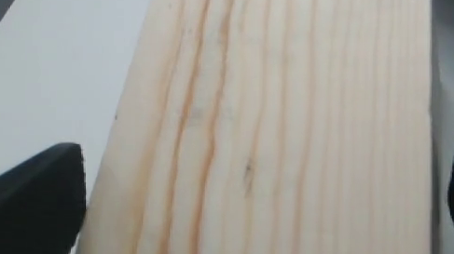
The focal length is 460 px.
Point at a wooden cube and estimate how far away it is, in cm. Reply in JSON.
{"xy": [267, 169], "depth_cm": 9.8}
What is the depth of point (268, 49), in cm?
11.1
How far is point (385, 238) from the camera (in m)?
0.09
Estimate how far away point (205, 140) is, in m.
0.11
